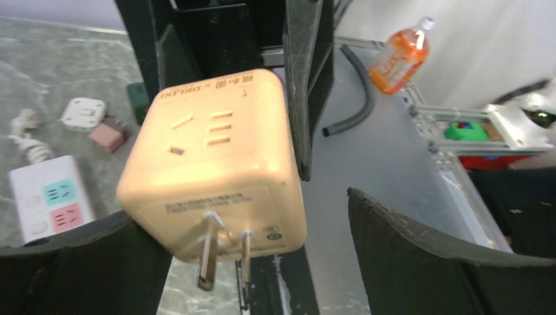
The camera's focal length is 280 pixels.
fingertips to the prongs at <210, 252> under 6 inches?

yes

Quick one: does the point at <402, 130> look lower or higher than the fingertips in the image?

higher

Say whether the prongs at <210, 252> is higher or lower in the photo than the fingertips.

lower

